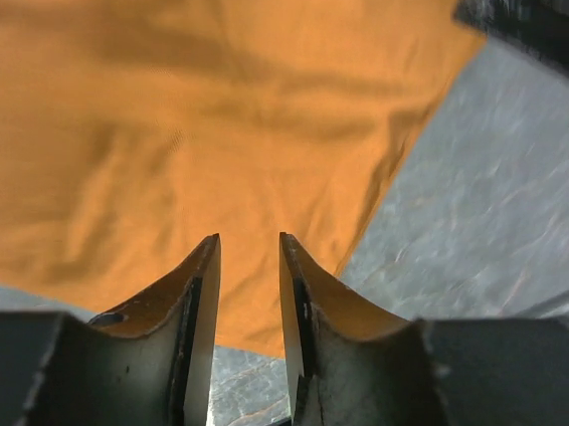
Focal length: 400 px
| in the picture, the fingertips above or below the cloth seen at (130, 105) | below |
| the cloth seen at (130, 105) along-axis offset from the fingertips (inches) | 3.2 |
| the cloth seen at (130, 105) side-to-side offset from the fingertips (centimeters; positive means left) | 6.0 |
